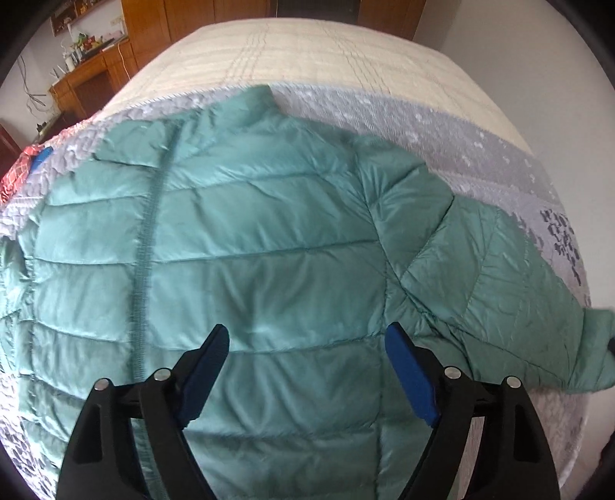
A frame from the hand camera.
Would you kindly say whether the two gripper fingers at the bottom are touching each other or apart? The two gripper fingers are apart.
Are the camera and the surface at (315,216) more than 70 millimeters apart? Return JSON. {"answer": true}
Which of the grey patterned bedspread at (481,154) and the green quilted jacket at (250,239) is the camera farther from? Return JSON. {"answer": "grey patterned bedspread"}
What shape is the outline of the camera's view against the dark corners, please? Round, like a circle
In this picture, how far from the camera is the surface at (248,81), in mm? Return JSON. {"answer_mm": 260}
please estimate depth for the surface at (247,120)
I need it in mm. Return JSON. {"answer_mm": 176}
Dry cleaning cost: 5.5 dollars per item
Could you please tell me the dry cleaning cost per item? The dry cleaning cost is 5.5 dollars per item.
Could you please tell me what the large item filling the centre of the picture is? It is a teal green quilted puffer jacket.
